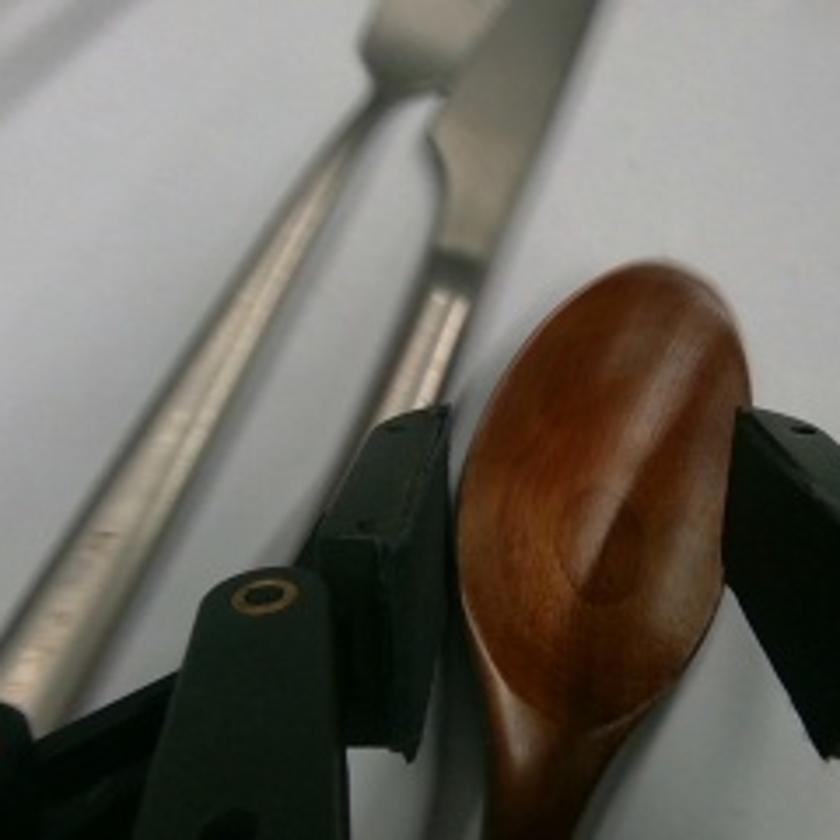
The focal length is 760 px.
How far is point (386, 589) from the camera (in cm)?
6.8
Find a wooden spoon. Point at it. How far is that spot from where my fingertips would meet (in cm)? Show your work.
Where the fingertips would meet: pixel (589, 470), depth ≈ 11.4 cm
Wooden spoon: pixel (600, 456), depth ≈ 9.8 cm
Forward = object depth - fingertip depth = 9.8 - 11.4 = -1.6 cm
Right of the fingertips ≈ 0.0 cm
Down from the fingertips ≈ -0.3 cm
Total distance = sqrt(forward^2 + right^2 + down^2) = sqrt((-1.6)^2 + 0.0^2 + (-0.3)^2) = 1.6 cm
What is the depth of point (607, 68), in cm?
15.8
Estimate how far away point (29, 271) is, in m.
0.122
